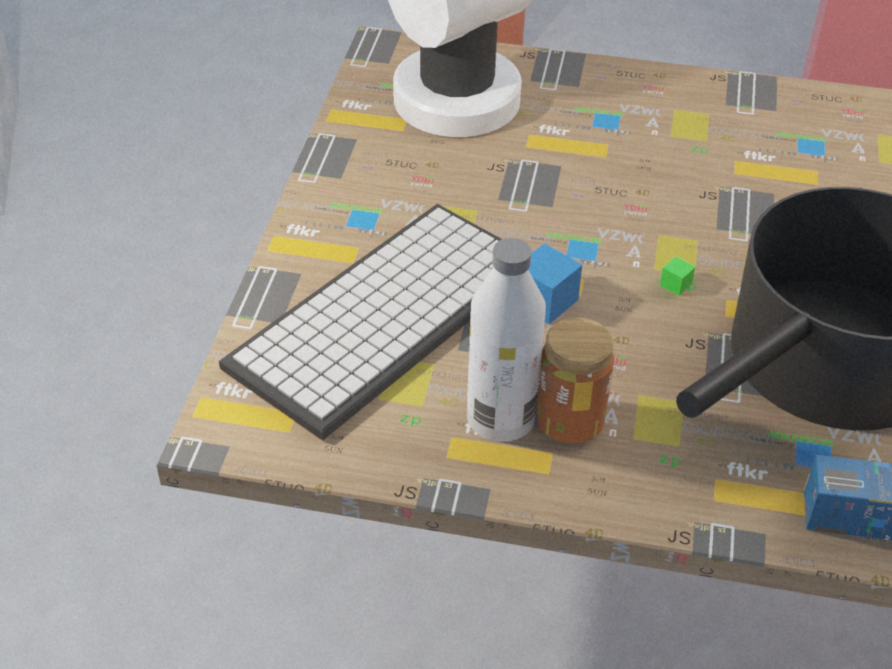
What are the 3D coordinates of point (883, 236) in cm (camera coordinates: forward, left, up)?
(121.5, -40.9, 9.2)

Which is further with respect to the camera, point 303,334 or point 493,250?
point 303,334

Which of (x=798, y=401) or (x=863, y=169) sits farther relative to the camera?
(x=863, y=169)

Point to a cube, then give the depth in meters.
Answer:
(555, 279), 1.201 meters

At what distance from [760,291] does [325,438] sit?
393 mm

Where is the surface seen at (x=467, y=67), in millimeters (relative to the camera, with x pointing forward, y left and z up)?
(1402, -23, 288)

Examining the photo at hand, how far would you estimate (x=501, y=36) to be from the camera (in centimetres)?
267.4

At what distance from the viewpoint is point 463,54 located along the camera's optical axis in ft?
4.56

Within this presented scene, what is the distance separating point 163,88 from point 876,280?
173.5cm

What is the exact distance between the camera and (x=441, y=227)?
129.7 centimetres

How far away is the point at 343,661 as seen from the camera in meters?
1.68

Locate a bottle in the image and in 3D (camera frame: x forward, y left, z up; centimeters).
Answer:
(505, 346), at (103.8, -4.8, -0.9)

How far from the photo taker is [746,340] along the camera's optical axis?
115.8 centimetres

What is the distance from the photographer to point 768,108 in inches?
58.42

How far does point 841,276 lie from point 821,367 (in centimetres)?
19.9

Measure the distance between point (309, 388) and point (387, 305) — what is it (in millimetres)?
123

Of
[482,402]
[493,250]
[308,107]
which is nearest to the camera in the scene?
[493,250]

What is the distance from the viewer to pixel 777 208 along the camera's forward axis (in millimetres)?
1179

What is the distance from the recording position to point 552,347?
106.0 cm
